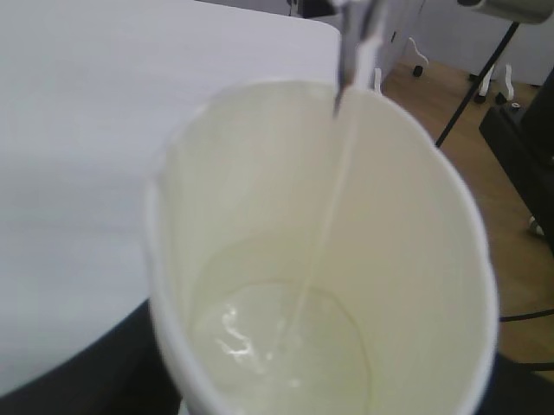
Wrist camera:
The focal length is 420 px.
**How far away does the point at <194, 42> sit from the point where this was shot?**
Around 40.4 cm.

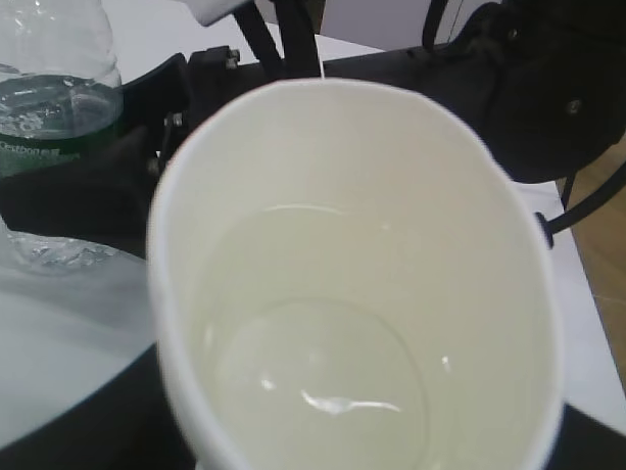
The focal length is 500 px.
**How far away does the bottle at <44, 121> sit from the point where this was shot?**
Around 19.1 cm.

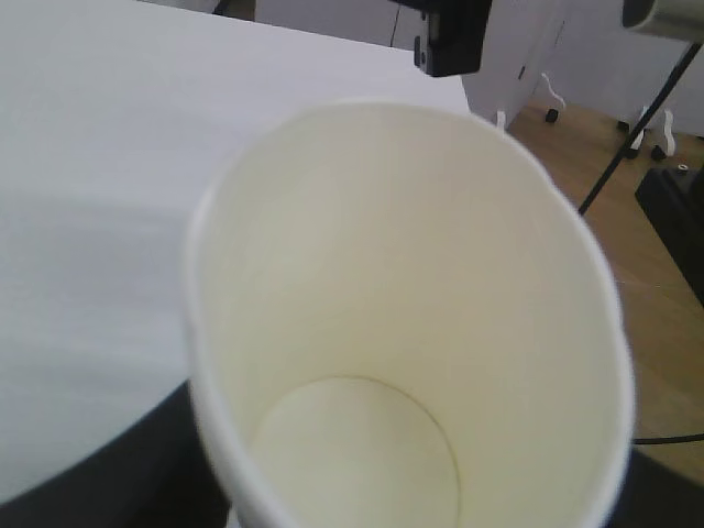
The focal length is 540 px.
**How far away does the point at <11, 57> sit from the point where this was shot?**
Around 36.8 cm.

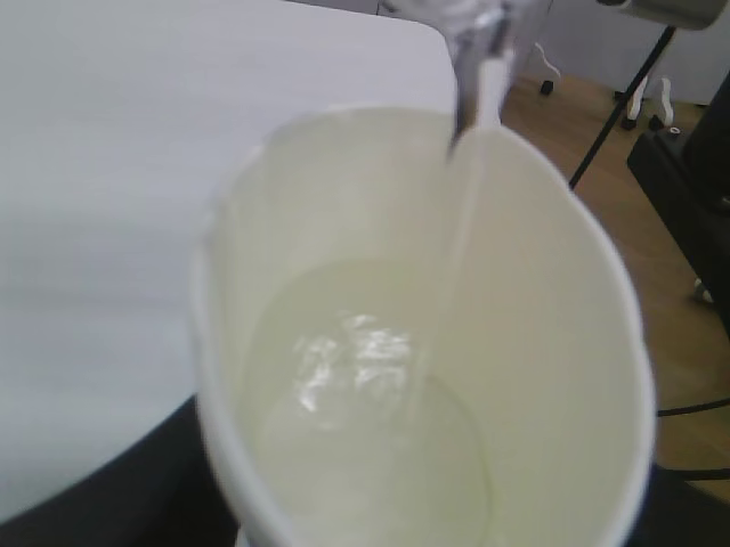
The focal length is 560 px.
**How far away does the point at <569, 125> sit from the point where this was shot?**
Around 181.8 cm.

